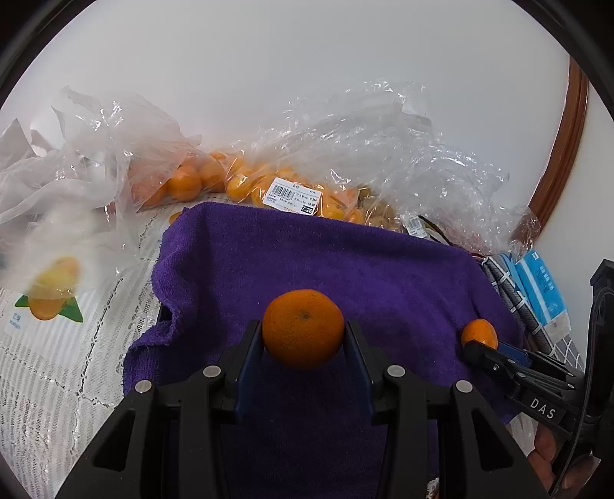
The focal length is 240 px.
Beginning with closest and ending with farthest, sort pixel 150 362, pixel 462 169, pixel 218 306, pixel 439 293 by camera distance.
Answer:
pixel 150 362, pixel 218 306, pixel 439 293, pixel 462 169

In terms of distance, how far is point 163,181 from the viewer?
0.19 m

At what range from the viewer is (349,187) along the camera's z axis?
10.98 inches

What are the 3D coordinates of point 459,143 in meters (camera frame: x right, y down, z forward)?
(0.283, -0.222, 0.313)

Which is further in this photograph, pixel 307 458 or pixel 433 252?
pixel 433 252

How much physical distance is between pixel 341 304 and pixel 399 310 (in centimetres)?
5.8

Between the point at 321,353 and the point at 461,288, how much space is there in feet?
0.77

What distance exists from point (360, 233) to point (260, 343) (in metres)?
0.15

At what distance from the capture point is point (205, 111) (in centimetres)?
25.7

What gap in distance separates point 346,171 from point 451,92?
0.830 feet

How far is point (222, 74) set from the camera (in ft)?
0.74

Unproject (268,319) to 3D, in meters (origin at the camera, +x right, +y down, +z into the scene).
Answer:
(-0.016, 0.025, 0.110)

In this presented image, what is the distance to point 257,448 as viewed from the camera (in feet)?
0.31

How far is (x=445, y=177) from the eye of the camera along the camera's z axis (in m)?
0.32

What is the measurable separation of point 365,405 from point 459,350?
16.4cm

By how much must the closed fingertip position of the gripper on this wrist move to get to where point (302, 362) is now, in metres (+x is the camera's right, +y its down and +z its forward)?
(0.000, 0.010, -0.027)

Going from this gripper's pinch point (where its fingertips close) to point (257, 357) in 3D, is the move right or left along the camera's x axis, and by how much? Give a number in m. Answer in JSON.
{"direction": "left", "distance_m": 0.020}

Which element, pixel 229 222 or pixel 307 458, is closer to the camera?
pixel 307 458

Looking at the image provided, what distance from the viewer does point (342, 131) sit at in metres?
0.28

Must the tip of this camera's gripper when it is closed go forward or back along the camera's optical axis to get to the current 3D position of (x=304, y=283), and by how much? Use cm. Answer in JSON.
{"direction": "forward", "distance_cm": 5.8}

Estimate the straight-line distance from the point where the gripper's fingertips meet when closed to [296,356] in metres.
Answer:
0.03

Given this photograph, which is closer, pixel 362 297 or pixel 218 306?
pixel 218 306

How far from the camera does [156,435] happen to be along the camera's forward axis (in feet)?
0.16

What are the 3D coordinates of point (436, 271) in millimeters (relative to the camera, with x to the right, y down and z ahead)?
(159, 7, 251)

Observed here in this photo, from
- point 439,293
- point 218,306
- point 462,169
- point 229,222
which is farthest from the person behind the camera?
point 462,169

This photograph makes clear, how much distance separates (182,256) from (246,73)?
0.27 meters

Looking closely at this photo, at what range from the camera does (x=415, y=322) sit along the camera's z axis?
19.0 cm
